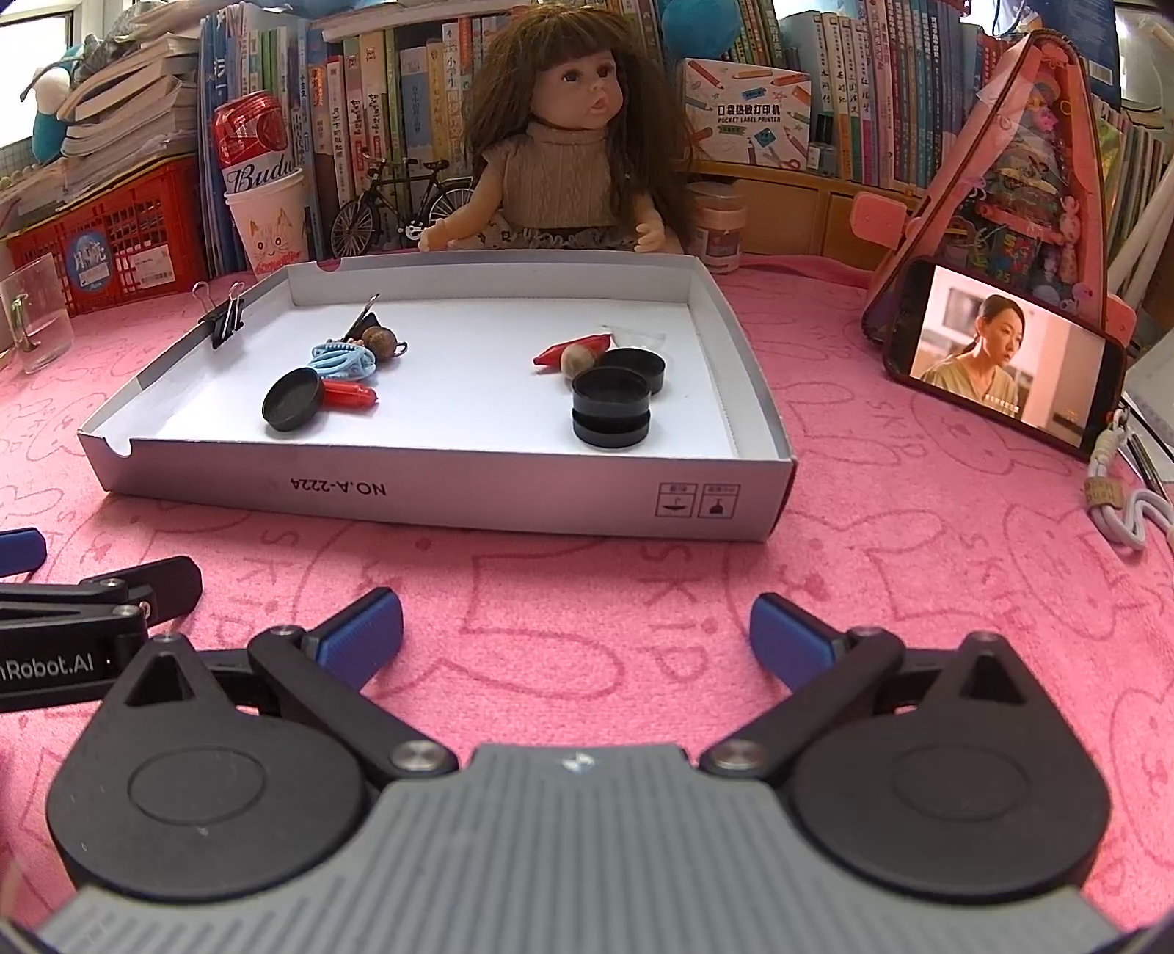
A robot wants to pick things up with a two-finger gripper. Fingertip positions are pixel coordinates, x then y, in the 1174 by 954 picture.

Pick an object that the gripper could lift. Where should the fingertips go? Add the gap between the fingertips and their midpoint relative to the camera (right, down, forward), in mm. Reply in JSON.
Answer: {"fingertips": [[549, 411], [673, 419]], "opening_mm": 55, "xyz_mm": [13, -23, 238]}

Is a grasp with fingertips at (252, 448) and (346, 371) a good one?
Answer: No

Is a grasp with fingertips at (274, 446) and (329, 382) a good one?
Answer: No

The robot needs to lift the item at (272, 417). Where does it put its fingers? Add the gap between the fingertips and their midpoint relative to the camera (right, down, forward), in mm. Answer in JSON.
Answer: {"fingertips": [[250, 405], [388, 418]], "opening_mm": 84, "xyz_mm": [-127, -27, 237]}

